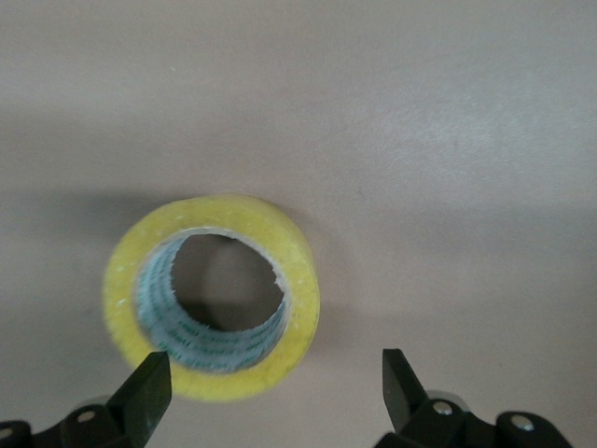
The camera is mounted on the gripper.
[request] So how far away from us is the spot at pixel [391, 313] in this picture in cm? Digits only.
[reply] 22.1
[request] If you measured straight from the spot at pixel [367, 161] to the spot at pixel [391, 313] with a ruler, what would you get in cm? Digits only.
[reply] 9.3
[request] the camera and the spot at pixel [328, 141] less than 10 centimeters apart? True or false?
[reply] false
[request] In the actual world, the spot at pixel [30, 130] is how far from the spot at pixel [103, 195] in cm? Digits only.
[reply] 5.7
